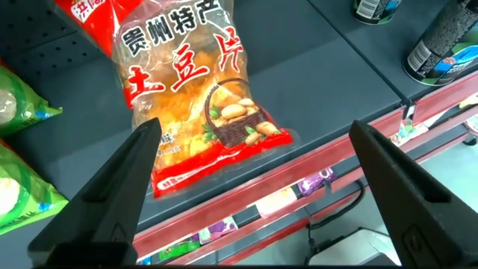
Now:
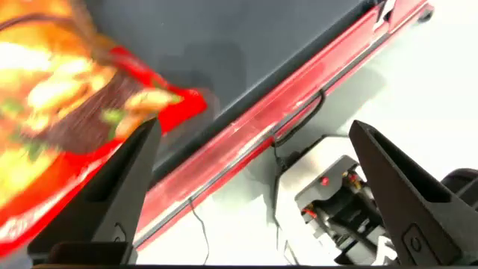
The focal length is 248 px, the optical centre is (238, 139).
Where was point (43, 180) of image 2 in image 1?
[201, 155]
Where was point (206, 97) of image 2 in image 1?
[293, 135]
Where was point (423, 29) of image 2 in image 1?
[465, 154]
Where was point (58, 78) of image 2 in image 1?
[238, 104]
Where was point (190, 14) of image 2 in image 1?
[290, 93]
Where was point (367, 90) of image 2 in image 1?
hidden
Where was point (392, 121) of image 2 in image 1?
hidden
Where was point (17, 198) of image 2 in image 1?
[184, 162]
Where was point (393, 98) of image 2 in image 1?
hidden
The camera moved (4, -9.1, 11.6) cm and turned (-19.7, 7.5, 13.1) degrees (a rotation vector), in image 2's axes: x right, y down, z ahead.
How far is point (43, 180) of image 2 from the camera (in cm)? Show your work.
Match in image 1: (201, 155)
Lens distortion: small
With the camera's turn undone = (201, 155) rotated by (19.7, -7.5, -13.1) degrees = (160, 80)
Disparity in x = 160 - 43 = 117 px
Pixels from centre = 160 - 238 = -78 px
Depth = (focal length * move right - pixels from centre * move ahead) / disparity = (248 * 4 - (-78) * 11.6) / 117 = (992 - (-904.8)) / 117 = 1896.8 / 117 = 16.2 cm
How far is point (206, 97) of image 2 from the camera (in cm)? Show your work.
Match in image 1: (293, 135)
Lens distortion: small
With the camera's turn undone = (293, 135) rotated by (19.7, -7.5, -13.1) degrees = (250, 38)
Disparity in y = 38 - 97 = -59 px
Pixels from centre = 38 - 139 = -101 px
Depth = (focal length * move down - pixels from centre * move ahead) / disparity = (248 * (-9.1) - (-101) * 11.6) / (-59) = (-2256.8 - (-1171.6)) / (-59) = -1085.2 / (-59) = 18.4 cm
